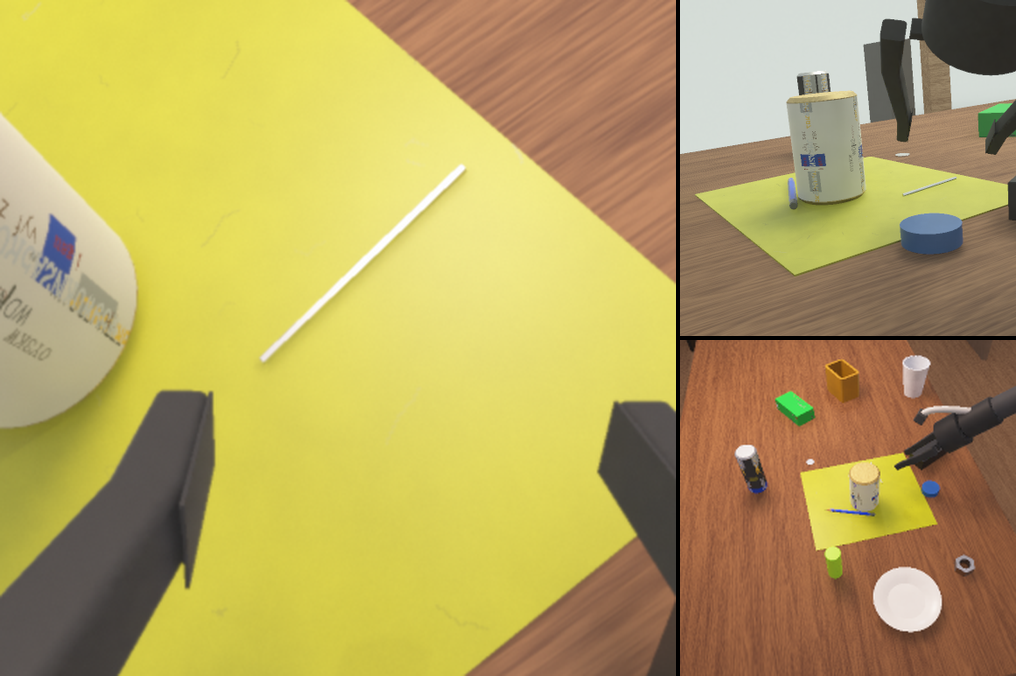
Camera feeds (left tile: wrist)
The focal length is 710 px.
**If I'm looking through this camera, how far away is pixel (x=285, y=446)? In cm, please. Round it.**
About 19 cm.

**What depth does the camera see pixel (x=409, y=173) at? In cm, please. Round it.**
About 21 cm.

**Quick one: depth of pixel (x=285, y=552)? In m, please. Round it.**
About 0.18 m.

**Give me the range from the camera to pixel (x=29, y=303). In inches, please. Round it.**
About 6 in.

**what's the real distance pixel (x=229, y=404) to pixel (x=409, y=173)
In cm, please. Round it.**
About 9 cm.

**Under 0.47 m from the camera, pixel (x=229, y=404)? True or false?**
True.

